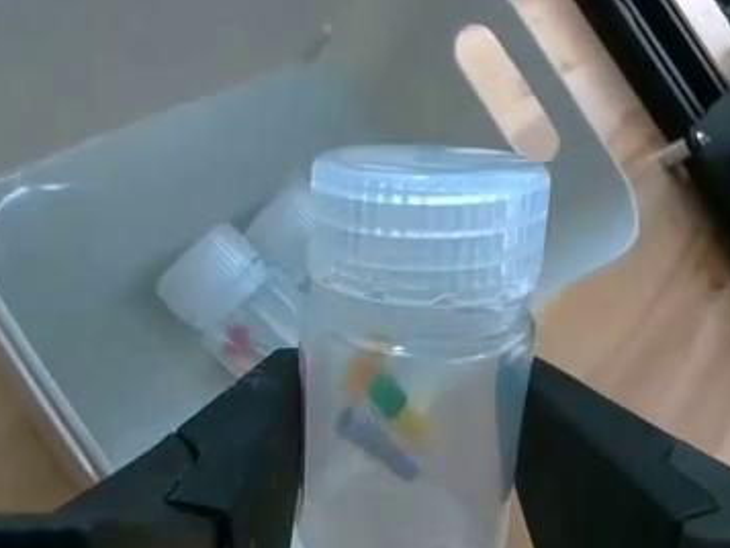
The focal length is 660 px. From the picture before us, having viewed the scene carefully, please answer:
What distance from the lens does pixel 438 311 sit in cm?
8.9

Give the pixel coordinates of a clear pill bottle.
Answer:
[414,434]

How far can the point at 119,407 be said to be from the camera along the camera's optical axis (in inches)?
7.96

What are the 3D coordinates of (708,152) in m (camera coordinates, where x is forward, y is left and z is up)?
(0.410, -0.211, 0.075)

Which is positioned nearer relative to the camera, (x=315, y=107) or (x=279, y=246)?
(x=279, y=246)

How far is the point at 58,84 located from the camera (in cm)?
17.6

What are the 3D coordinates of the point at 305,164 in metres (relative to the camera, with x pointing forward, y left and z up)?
(0.271, 0.024, 0.045)

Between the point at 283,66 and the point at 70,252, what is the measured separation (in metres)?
0.113

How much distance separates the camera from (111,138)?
8.80 inches

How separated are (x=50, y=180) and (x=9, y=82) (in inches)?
2.25

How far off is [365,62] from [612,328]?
185 millimetres

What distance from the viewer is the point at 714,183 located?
1.352ft

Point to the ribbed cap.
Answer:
(430,230)

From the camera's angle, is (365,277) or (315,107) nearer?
(365,277)

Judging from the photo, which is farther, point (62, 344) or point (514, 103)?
point (514, 103)

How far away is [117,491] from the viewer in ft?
0.207

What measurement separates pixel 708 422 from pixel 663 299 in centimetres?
7.0

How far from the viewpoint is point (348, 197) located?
0.090 metres

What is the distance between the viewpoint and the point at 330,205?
0.092 meters
